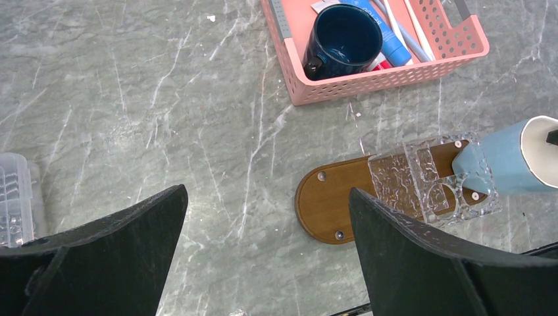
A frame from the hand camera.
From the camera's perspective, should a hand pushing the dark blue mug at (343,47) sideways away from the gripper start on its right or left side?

left

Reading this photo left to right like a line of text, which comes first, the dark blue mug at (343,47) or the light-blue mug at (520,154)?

the dark blue mug

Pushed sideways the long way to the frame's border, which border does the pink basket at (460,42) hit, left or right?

left

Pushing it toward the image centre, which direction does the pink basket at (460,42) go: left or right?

left

